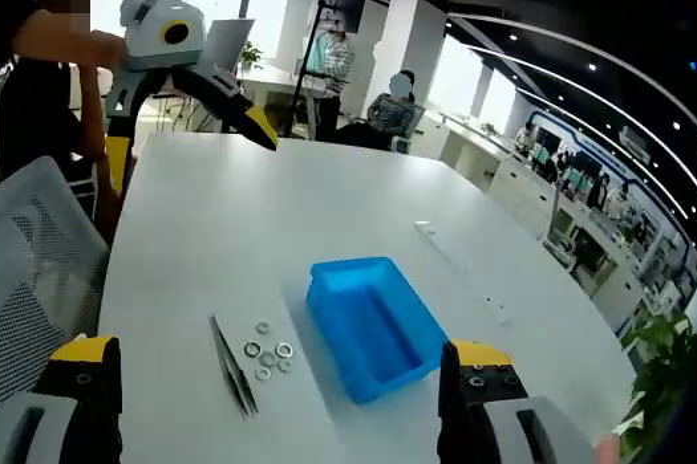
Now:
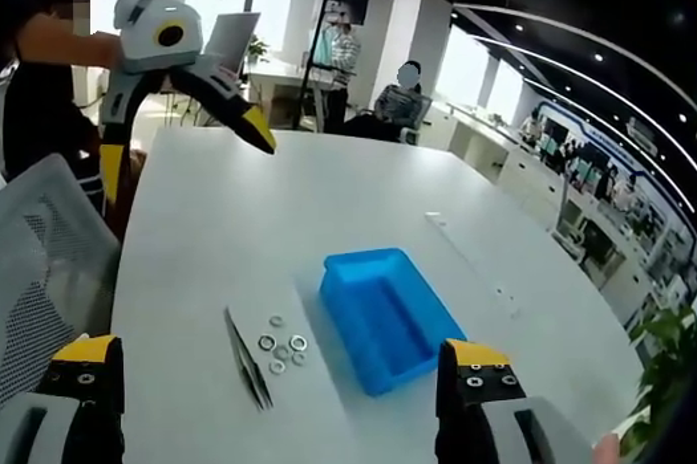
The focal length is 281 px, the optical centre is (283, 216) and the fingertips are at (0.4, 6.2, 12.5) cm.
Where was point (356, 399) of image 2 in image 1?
[342, 407]
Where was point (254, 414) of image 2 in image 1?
[239, 420]
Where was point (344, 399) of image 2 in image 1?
[330, 406]
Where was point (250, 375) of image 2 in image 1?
[235, 382]
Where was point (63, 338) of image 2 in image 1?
[50, 340]
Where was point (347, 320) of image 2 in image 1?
[334, 328]
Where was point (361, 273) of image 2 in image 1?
[349, 282]
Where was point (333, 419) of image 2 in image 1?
[319, 426]
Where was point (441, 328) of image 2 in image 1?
[429, 337]
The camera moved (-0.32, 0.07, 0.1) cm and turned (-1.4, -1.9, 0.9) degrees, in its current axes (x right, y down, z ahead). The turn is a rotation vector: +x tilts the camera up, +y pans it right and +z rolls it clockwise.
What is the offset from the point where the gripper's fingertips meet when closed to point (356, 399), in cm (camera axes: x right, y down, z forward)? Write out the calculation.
Same point in image 1: (342, 407)
Lens distortion: too large to triangulate
Depth by eye ≈ 23.0 cm
Right of the camera ≈ 7.3 cm
Down from the camera ≈ 18.2 cm
From the fingertips = (right, down, depth) - fingertips = (7.3, 18.2, 23.0) - (0.4, 6.2, 12.5) = (6.9, 12.0, 10.5) cm
Would closing now pinch that exact spot? no
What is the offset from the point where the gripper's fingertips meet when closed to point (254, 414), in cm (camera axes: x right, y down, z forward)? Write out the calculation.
Same point in image 1: (239, 420)
Lens distortion: too large to triangulate
Depth by eye ≈ 20.7 cm
Right of the camera ≈ -2.6 cm
Down from the camera ≈ 17.8 cm
From the fingertips = (right, down, depth) - fingertips = (-2.6, 17.8, 20.7) - (0.4, 6.2, 12.5) = (-3.0, 11.6, 8.2) cm
Would closing now pinch that exact spot? no
